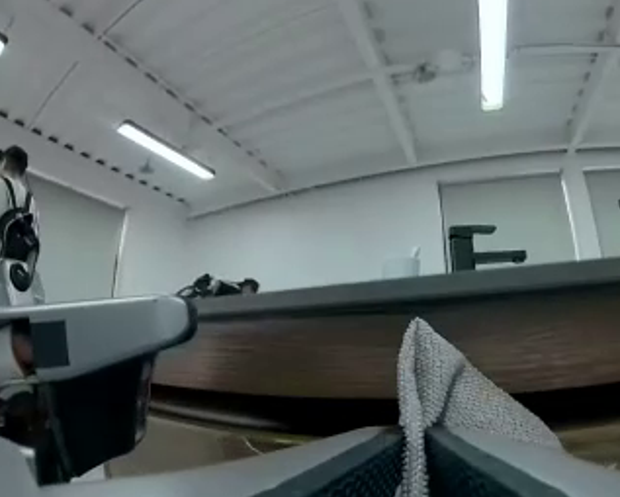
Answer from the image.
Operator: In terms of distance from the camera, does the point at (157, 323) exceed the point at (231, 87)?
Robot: No
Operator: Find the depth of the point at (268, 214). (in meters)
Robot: 4.35
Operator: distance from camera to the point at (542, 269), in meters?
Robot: 0.11
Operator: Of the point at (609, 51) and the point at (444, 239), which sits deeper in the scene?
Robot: point at (444, 239)
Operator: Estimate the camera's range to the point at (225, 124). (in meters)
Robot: 3.22
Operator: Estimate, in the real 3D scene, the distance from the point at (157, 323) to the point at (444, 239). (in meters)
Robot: 3.31
